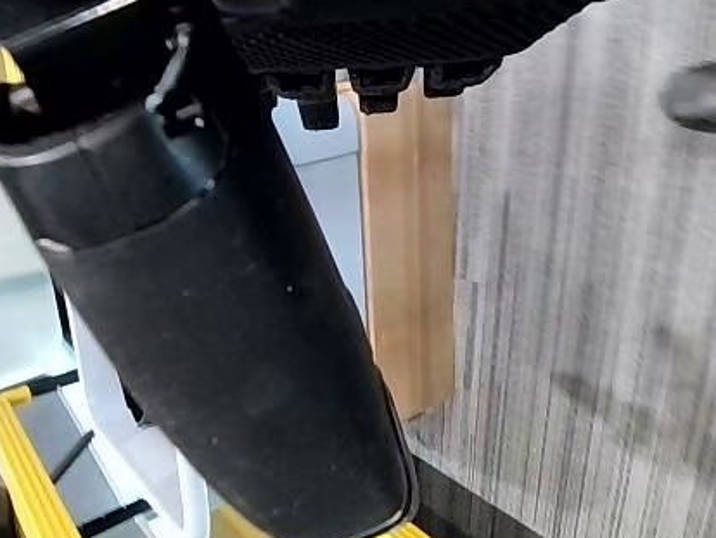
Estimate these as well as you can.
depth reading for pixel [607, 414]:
71.5 cm.
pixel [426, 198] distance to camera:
76.0 cm.
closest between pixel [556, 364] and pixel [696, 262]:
Pixel [696, 262].
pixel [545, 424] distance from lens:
78.5 cm.
